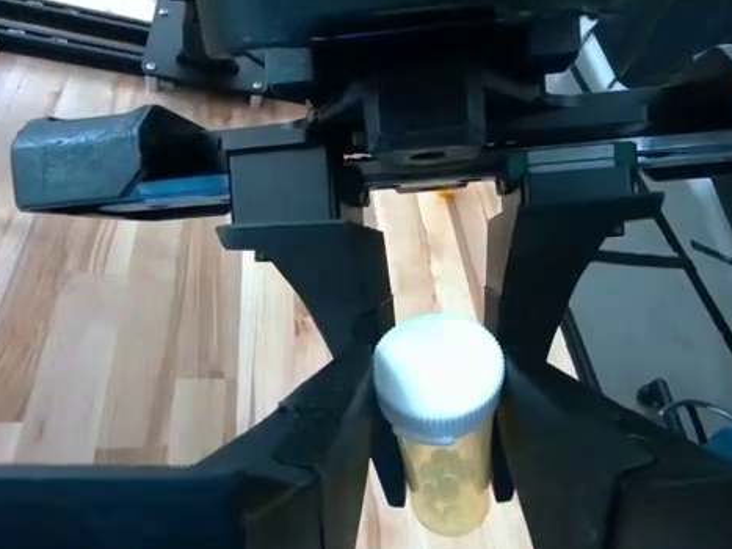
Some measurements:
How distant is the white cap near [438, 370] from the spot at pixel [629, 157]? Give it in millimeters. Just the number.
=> 70
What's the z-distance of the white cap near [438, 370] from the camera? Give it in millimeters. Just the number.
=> 96
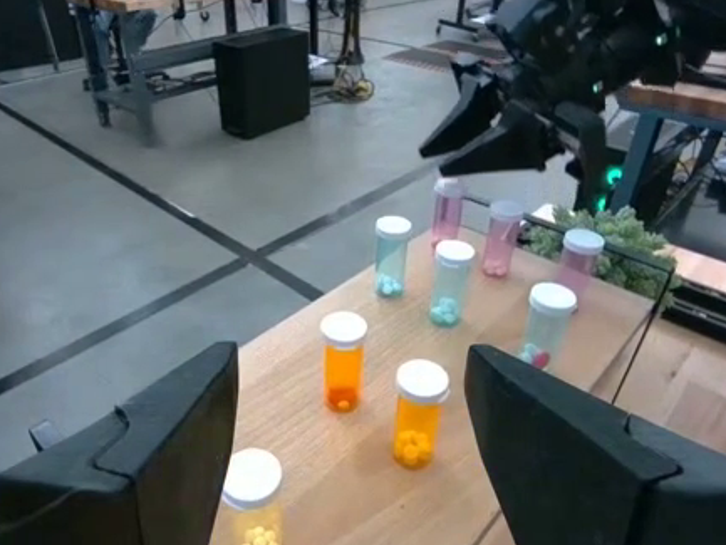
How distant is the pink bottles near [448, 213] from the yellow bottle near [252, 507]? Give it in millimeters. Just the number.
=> 329
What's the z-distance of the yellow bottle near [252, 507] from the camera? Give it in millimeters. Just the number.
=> 216
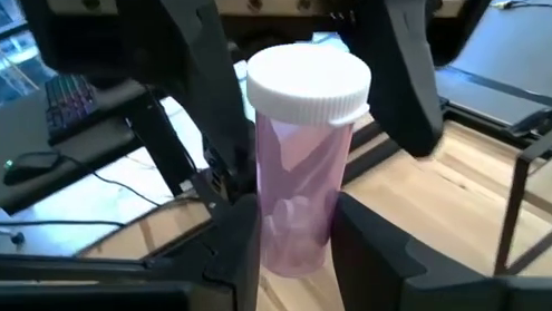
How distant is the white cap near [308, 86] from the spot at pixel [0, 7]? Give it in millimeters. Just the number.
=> 3614
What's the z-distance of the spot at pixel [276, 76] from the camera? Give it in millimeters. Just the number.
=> 77
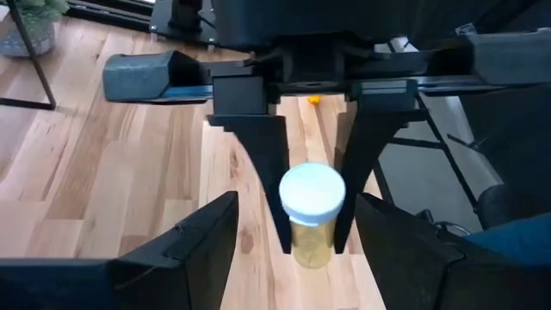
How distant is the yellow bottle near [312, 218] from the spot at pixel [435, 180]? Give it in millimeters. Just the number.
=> 2017
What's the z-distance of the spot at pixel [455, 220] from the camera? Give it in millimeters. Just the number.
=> 1676
